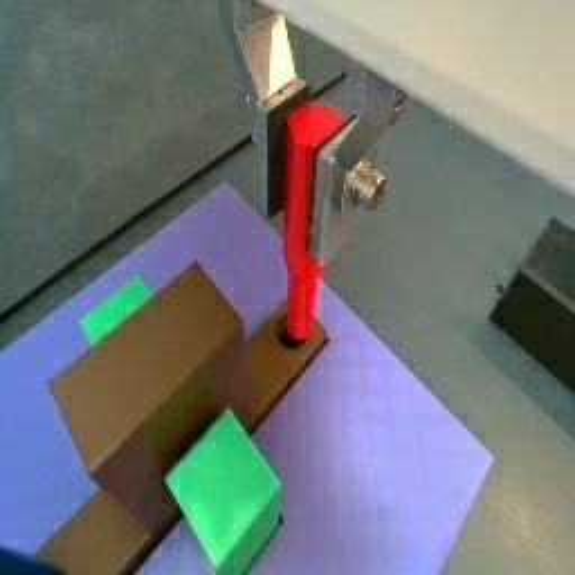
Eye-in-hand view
- the point at [135, 306] distance to camera: 160 millimeters
- distant one of the point at [513, 497], the point at [418, 236]: the point at [418, 236]
- camera-to-point at [553, 409] distance: 259 millimeters
- camera range to the point at [342, 382]: 206 millimeters
- depth of the point at [551, 497]: 231 millimeters
- depth of the point at [39, 198]: 290 millimeters
